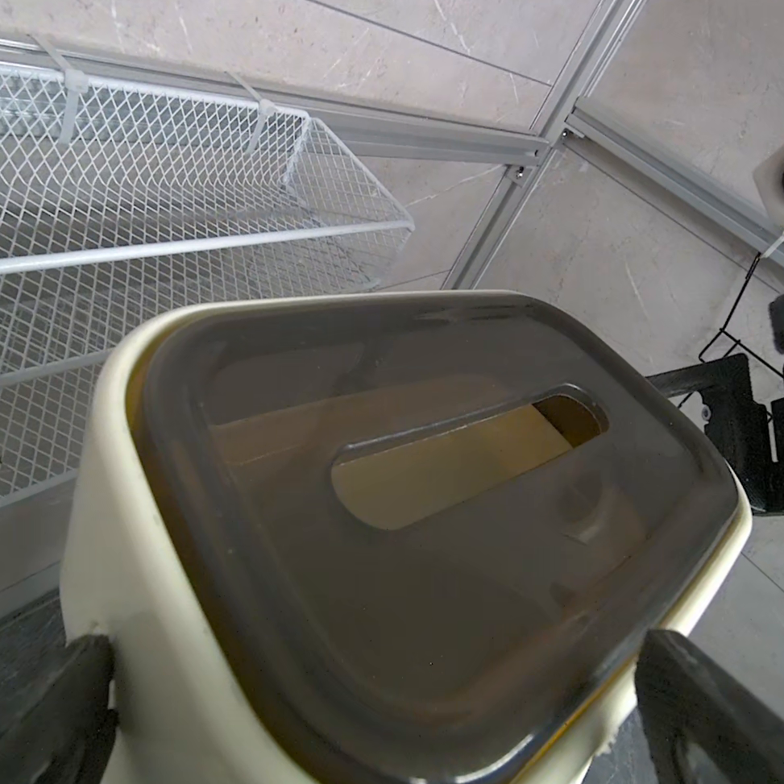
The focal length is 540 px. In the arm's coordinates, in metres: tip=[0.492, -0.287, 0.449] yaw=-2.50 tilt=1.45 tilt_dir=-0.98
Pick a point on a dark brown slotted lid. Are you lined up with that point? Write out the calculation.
Dark brown slotted lid: at (598, 474)
Spot straight below the gripper: (380, 670)
Gap right in the image ~ 0.060 m
Gap up in the image ~ 0.057 m
Image right, in the arm's axes = (cos(yaw), sin(yaw)) = (cos(-2.50), sin(-2.50)) = (-0.801, -0.598)
Image up, in the arm's axes = (-sin(yaw), cos(yaw)) = (0.598, -0.801)
Move = gap right * image right + gap up * image up = 0.060 * (-0.801, -0.598) + 0.057 * (0.598, -0.801) = (-0.014, -0.082) m
Target = tip + move = (0.492, -0.287) + (-0.014, -0.082) = (0.478, -0.369) m
Distance to move = sqrt((-0.014)**2 + (-0.082)**2) = 0.083 m
Lined up (within 0.02 m)? 0.083 >= 0.02, so no
